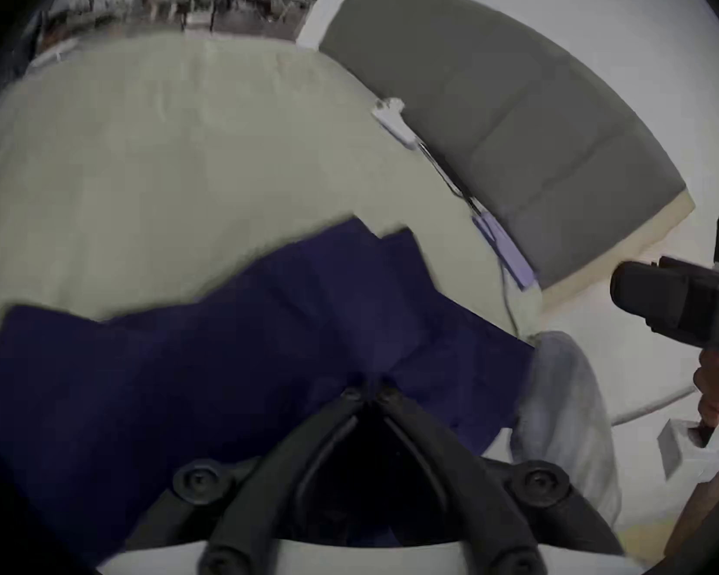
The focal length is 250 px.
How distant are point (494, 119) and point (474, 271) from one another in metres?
0.302

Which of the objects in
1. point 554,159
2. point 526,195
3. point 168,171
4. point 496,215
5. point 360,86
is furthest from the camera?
point 360,86

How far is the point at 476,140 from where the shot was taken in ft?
1.261

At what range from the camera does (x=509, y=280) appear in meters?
0.358

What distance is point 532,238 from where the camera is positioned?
36.8 cm

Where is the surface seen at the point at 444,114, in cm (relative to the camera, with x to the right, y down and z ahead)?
(17.3, -36.1, 41.1)

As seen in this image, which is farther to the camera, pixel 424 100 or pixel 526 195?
pixel 424 100

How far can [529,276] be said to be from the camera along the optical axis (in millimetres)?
371

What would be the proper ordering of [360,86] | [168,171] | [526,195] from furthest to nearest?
1. [360,86]
2. [526,195]
3. [168,171]

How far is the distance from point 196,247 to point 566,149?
0.514 meters

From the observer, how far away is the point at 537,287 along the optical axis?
0.383 metres

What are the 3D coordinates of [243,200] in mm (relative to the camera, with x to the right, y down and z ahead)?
(-107, -78, 201)

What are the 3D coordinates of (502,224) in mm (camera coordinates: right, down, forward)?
(271, -119, 406)

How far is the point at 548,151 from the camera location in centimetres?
29.1

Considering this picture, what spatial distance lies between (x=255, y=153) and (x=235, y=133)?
0.145 ft

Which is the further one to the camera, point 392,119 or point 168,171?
point 392,119

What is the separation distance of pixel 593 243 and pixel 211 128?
0.577m

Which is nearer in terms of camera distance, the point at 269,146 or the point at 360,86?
the point at 269,146

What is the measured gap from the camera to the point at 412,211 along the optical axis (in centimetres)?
31.7

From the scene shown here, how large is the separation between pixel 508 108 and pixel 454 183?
0.187m

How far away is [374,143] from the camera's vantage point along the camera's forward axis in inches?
14.45

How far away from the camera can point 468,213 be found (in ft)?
1.319

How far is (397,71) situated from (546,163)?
1.368 ft
